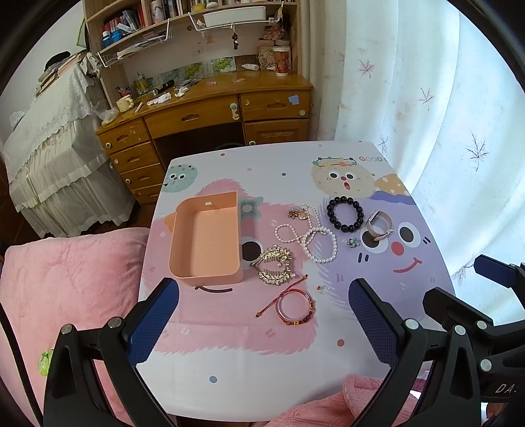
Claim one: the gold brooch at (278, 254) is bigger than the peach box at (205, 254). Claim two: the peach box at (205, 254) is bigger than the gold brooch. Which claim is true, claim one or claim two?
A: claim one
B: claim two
B
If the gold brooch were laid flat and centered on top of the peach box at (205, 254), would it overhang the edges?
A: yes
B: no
B
